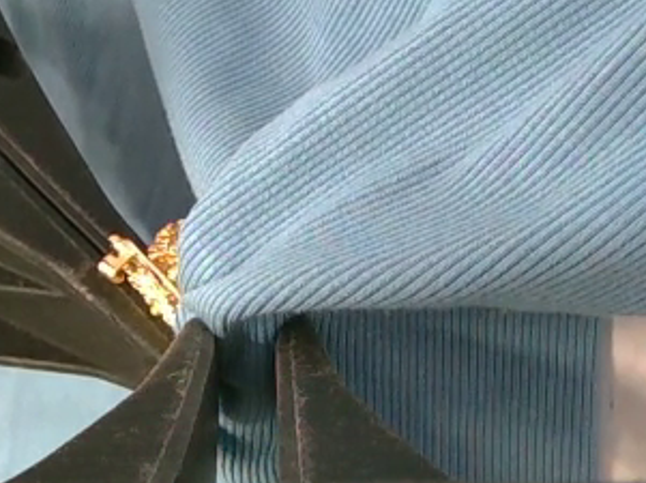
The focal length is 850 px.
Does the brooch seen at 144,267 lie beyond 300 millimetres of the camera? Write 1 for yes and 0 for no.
0

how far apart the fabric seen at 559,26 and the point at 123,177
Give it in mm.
The straight-line distance between the fabric seen at 559,26 and the point at 123,177 is 148 millimetres.

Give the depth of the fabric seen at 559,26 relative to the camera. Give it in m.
The distance from the camera to the fabric seen at 559,26 is 0.13 metres.

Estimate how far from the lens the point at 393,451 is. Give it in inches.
Relative to the camera, the point at 393,451 sits at a depth of 3 inches.

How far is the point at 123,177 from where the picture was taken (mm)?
The range from the camera to the point at 123,177 is 241 millimetres.

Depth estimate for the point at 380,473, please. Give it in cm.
Measured from the camera, the point at 380,473 is 8 centimetres away.

